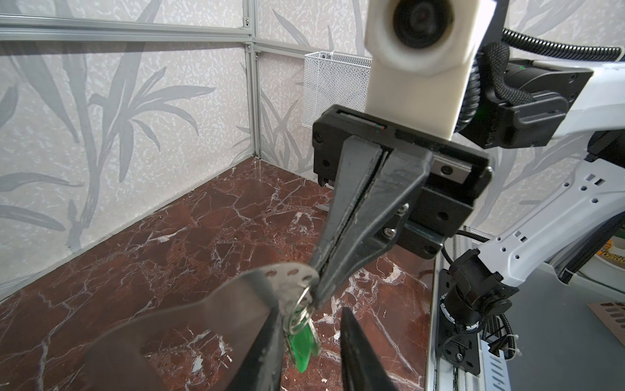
**fingertips—the green-tagged key at (303, 341) distance? In cm, please.**
1.6 centimeters

